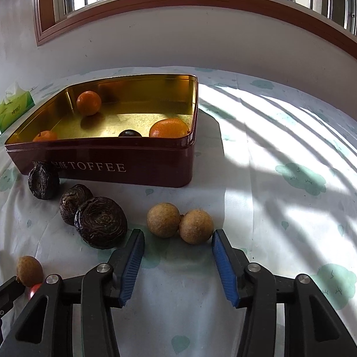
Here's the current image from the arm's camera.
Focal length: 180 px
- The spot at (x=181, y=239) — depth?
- The photo places the spot at (x=181, y=239) at a depth of 12.4 centimeters.
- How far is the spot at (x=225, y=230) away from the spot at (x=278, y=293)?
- The spot at (x=225, y=230) and the spot at (x=278, y=293) are 7.1 centimeters apart.
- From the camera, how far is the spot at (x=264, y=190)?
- The z-distance from the camera to the spot at (x=264, y=190) is 15.4 centimeters.
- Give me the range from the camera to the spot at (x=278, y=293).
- The estimated depth of the spot at (x=278, y=293) from the camera is 5.9 centimeters.
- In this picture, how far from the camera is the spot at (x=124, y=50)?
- The z-distance from the camera to the spot at (x=124, y=50) is 52.6 centimeters.
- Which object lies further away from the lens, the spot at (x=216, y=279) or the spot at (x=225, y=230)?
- Between the spot at (x=216, y=279) and the spot at (x=225, y=230), the object deeper in the scene is the spot at (x=225, y=230).
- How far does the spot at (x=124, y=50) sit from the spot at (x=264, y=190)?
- Taking depth into account, the spot at (x=264, y=190) and the spot at (x=124, y=50) are 68.4 centimeters apart.
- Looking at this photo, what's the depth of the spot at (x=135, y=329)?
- From the lens, the spot at (x=135, y=329) is about 8.0 centimeters away.
